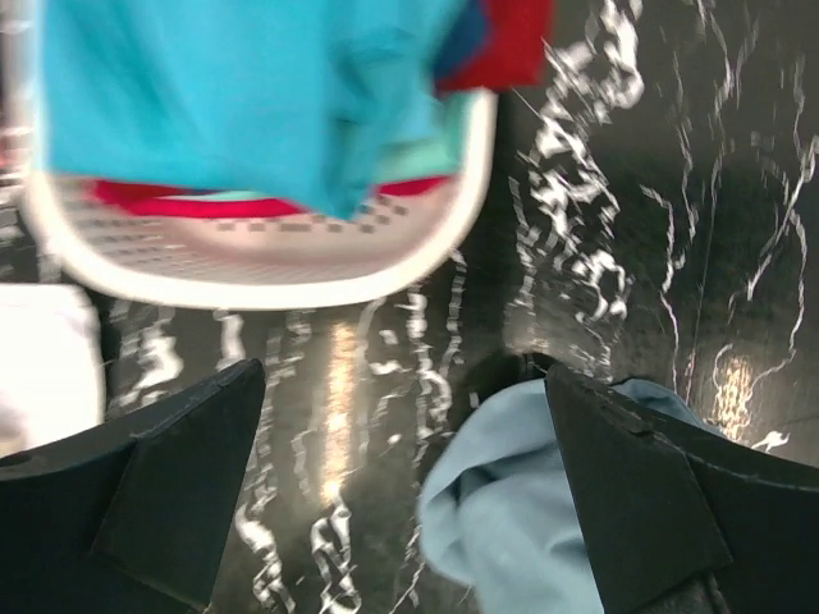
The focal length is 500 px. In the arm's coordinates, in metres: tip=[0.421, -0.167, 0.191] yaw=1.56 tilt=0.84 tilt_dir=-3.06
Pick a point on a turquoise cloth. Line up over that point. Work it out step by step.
Turquoise cloth: pixel (279, 99)
Going straight down, the gripper lands at: (433, 334)
Error right in the image ~ -0.061 m
Error up in the image ~ 0.106 m
Image right, in the arm's axes = (cos(yaw), sin(yaw)) = (cos(1.56), sin(1.56)) = (0.011, 1.000)
Image up, in the arm's axes = (-sin(yaw), cos(yaw)) = (-1.000, 0.011)
Move = error right * image right + error up * image up = -0.061 * (0.011, 1.000) + 0.106 * (-1.000, 0.011) = (-0.107, -0.060) m
Goal = tip + move = (0.421, -0.167) + (-0.107, -0.060) = (0.314, -0.227) m
Distance to move = sqrt((-0.107)**2 + (-0.060)**2) = 0.123 m
Already lined up (within 0.02 m)? 0.123 >= 0.02, so no
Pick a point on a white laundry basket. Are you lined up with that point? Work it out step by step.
White laundry basket: pixel (297, 261)
Going straight down, the gripper lands at: (433, 334)
Error right in the image ~ -0.093 m
Error up in the image ~ 0.046 m
Image right, in the arm's axes = (cos(yaw), sin(yaw)) = (cos(1.56), sin(1.56)) = (0.011, 1.000)
Image up, in the arm's axes = (-sin(yaw), cos(yaw)) = (-1.000, 0.011)
Move = error right * image right + error up * image up = -0.093 * (0.011, 1.000) + 0.046 * (-1.000, 0.011) = (-0.047, -0.092) m
Goal = tip + move = (0.421, -0.167) + (-0.047, -0.092) = (0.374, -0.259) m
Distance to move = sqrt((-0.047)**2 + (-0.092)**2) = 0.103 m
Lined up (within 0.02 m)? 0.103 >= 0.02, so no
